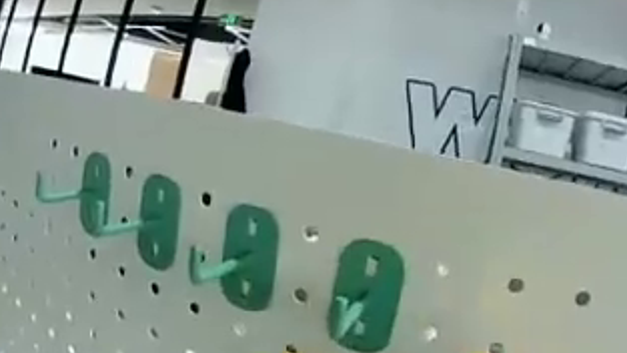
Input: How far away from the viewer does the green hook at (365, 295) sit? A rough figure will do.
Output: 6 in
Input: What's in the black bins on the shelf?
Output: The bins on the shelf are white or pale grey, not black, and their contents can't be seen.
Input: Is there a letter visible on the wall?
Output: Yes, a large outlined W is on the wall in the background.
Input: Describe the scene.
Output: A light-coloured pegboard fills the lower part of the view, with a row of green hooks mounted on it. Behind it are a pale wall with an outlined letter, a metal shelving unit holding pale bins, and some dark vertical bars at the upper left.
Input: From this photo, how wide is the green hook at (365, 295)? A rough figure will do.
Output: 1 in
